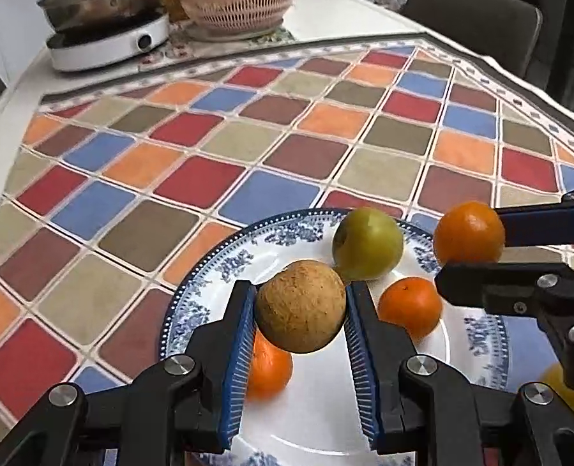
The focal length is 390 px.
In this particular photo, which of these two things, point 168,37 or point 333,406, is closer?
point 333,406

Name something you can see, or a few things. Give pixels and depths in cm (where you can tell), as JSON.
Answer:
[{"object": "yellow-green fruit", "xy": [569, 398]}, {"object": "electric hotpot", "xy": [106, 27], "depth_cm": 56.0}, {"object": "blue-and-white plate", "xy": [304, 436], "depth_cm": 19.6}, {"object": "green fruit", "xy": [366, 242], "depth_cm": 24.4}, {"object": "brown round fruit", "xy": [301, 315], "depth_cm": 10.6}, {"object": "orange", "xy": [468, 233], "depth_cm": 14.0}]

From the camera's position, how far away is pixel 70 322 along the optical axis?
0.831 feet

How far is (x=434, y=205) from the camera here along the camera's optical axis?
1.075 ft

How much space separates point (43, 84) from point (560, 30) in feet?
5.52

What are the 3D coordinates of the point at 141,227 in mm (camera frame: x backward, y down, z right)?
(-321, -3, -125)

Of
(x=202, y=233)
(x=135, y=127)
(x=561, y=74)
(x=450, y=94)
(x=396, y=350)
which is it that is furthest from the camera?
(x=561, y=74)

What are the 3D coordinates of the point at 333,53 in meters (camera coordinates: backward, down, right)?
(-0.593, -0.294, 0.076)

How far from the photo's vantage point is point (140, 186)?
0.36 meters

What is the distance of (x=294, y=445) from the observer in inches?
7.55

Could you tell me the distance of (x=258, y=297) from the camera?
11.5cm

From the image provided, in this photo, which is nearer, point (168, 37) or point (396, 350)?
point (396, 350)

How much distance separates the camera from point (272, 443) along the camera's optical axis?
192 millimetres

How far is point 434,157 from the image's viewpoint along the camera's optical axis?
0.38 m

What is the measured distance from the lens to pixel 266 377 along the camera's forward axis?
0.20 meters

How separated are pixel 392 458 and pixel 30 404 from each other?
22.8cm

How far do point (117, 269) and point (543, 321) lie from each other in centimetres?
28.3

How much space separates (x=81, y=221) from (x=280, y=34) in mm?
536
